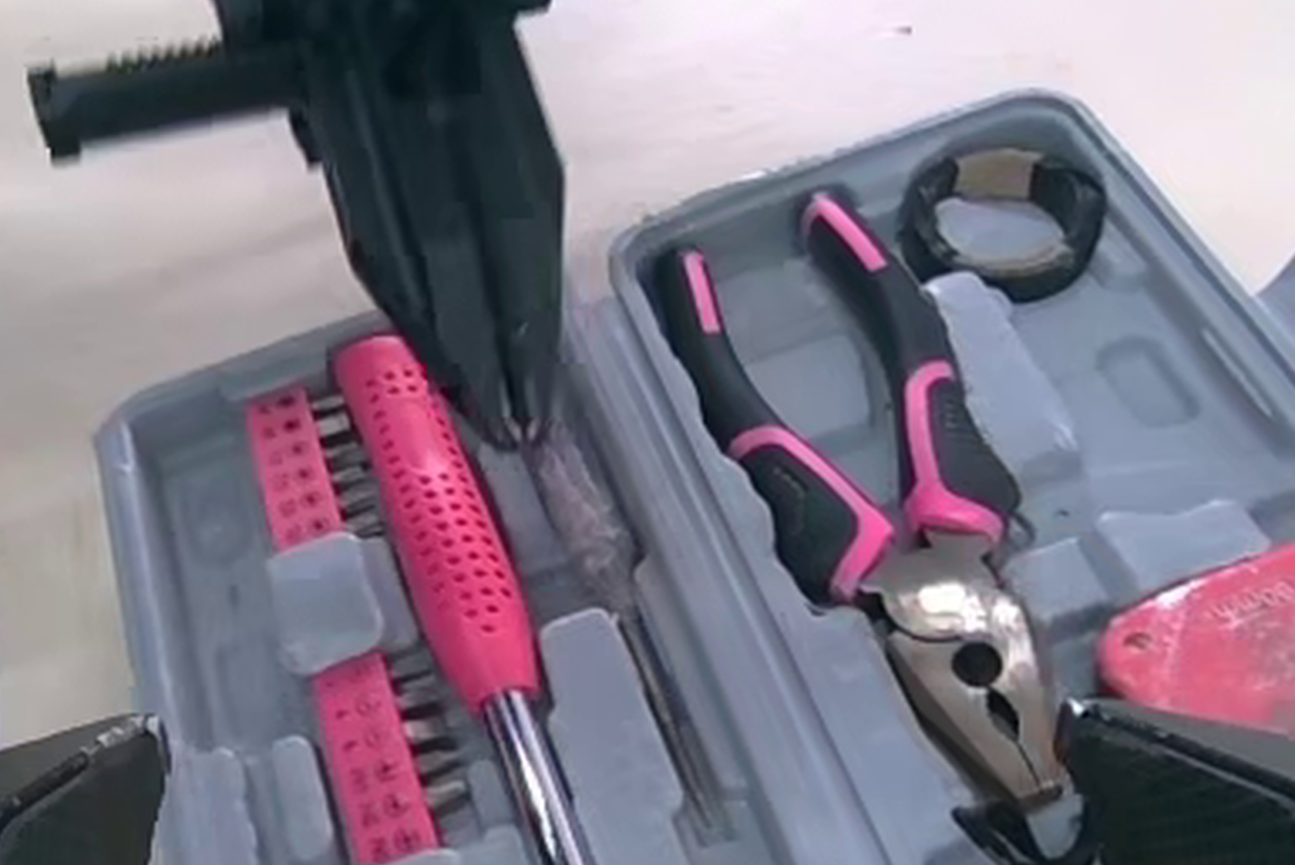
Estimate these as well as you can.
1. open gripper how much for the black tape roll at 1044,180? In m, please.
0.043 metres
